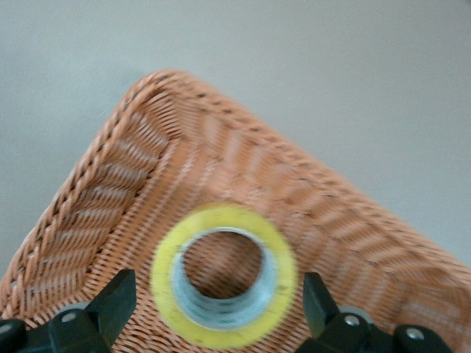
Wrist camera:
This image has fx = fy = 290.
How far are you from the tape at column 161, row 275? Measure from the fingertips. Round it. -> The straight-line distance between the gripper tips and the tape is 7 centimetres.
